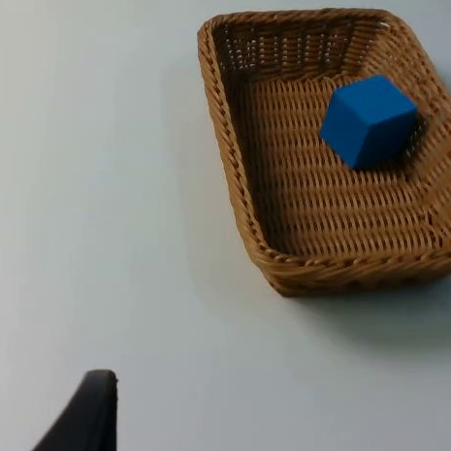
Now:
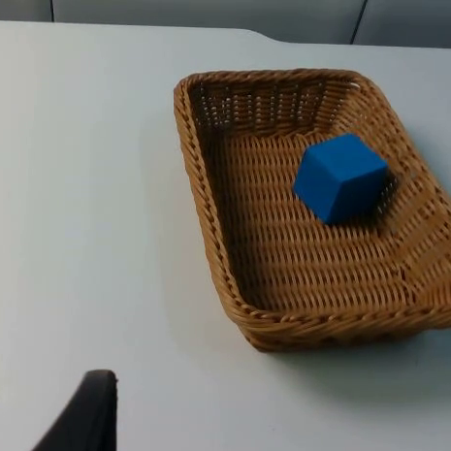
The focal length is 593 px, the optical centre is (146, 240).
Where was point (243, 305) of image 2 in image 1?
[268, 249]
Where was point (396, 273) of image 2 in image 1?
[423, 217]
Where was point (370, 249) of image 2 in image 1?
[397, 194]
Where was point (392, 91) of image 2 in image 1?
[423, 31]
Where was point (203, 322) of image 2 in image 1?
[227, 268]
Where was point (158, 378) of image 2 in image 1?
[183, 322]
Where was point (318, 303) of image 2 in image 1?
[343, 248]
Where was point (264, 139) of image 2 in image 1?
[290, 82]
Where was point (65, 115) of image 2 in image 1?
[87, 62]
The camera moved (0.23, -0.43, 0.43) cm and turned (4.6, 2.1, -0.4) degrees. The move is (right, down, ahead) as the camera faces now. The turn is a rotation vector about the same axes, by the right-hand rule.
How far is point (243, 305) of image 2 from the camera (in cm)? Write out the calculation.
Same point in image 1: (268, 249)
Lens distortion: small
Corrected for the turn = (268, 249) rotated by (-4.6, -2.1, 0.4) degrees = (246, 297)
Parallax in y = 297 − 305 = -8 px, too small to triangulate
Estimated depth ≈ 40.3 cm
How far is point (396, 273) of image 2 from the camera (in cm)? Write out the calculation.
Same point in image 1: (423, 217)
Lens distortion: small
Corrected for the turn = (423, 217) rotated by (-4.6, -2.1, 0.4) degrees = (397, 266)
Parallax in y = 266 − 273 = -7 px, too small to triangulate
Estimated depth ≈ 50.0 cm
